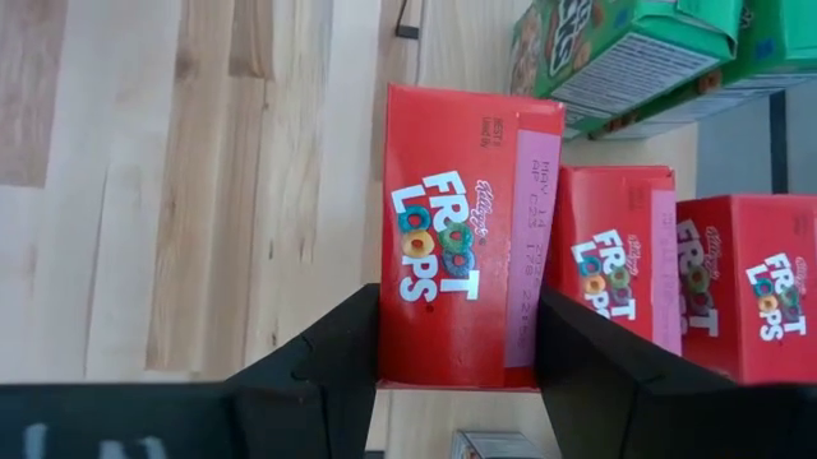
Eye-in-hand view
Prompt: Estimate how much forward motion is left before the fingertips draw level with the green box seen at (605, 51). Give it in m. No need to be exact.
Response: Looks like 0.07 meters.

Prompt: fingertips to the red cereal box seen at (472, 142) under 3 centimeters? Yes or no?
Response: No.

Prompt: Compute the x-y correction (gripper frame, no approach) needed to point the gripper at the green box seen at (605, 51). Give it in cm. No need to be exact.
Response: Move 6 centimeters right and 7 centimeters up.

